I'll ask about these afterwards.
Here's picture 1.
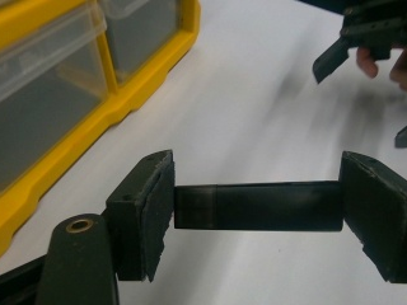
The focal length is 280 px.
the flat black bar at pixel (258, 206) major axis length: 53 mm
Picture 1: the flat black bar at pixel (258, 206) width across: 15 mm
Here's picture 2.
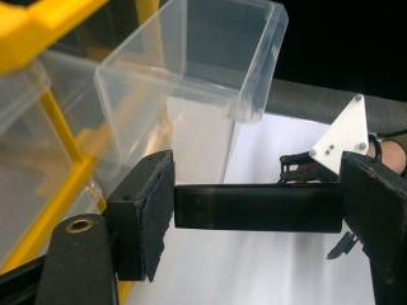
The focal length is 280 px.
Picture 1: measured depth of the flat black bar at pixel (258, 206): 84 mm
